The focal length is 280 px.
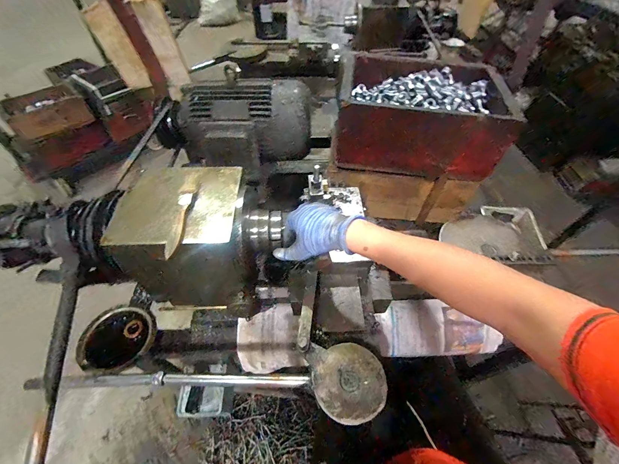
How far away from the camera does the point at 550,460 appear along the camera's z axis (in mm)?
587

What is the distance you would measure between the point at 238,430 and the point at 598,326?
1142mm

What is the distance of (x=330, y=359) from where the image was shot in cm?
40.7

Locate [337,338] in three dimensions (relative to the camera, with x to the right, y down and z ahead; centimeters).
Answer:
(4.5, 16.8, 44.5)

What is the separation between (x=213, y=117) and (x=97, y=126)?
66.25 inches

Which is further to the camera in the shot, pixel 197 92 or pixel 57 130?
pixel 57 130

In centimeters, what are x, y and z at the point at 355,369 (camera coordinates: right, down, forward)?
(6.6, 19.5, 39.9)

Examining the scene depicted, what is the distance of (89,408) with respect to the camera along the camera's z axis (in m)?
1.136

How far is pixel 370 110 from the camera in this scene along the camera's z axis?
0.586 m

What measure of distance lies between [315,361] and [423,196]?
1.612ft

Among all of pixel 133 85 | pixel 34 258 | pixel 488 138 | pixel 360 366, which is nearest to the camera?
pixel 360 366

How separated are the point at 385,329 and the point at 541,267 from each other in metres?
0.312

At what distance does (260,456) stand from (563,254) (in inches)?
41.93

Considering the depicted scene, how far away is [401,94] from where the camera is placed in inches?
23.71

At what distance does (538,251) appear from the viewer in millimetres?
547

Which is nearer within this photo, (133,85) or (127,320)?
(127,320)

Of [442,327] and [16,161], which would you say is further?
[16,161]

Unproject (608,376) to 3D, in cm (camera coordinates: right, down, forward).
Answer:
(23.5, 11.4, 22.1)

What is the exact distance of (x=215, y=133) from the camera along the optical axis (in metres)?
0.607

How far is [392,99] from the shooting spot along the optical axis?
61.1 cm

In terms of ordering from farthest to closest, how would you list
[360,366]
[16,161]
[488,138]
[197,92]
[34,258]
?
[16,161]
[197,92]
[488,138]
[34,258]
[360,366]

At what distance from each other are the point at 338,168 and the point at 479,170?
1.011 ft

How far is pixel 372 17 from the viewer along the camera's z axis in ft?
3.508
